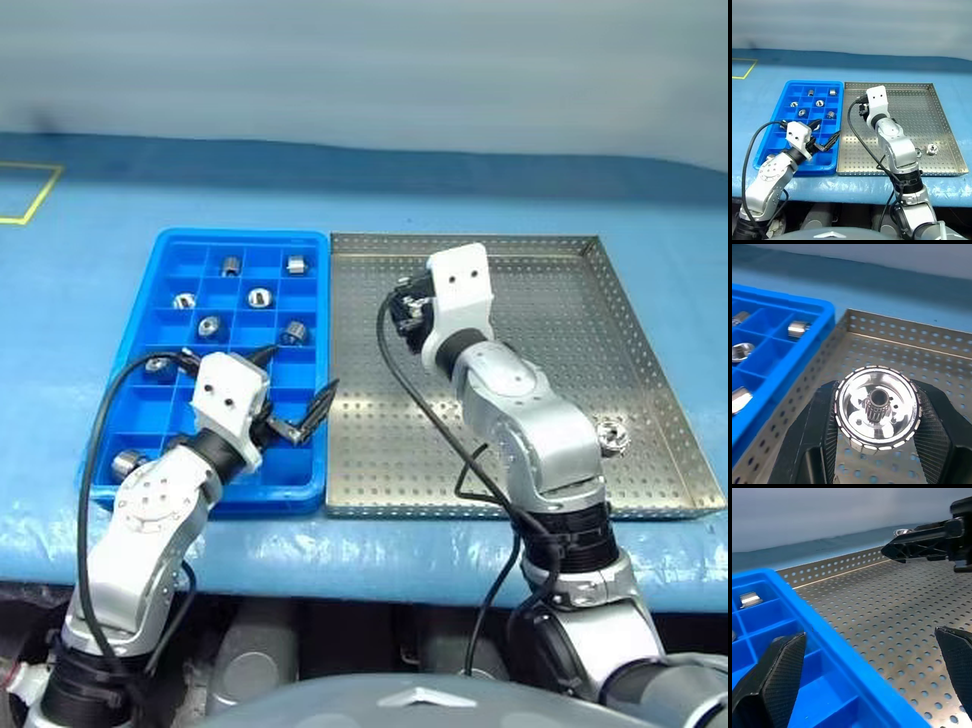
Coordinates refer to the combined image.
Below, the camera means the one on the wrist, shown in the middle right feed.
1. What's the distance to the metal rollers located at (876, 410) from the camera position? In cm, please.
7.9
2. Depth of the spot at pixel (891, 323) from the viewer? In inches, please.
11.8
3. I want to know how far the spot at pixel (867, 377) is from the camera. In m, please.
0.093
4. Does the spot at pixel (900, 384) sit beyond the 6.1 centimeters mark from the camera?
Yep
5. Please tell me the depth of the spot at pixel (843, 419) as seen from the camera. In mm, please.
80
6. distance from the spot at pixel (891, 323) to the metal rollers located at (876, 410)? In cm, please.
23.9
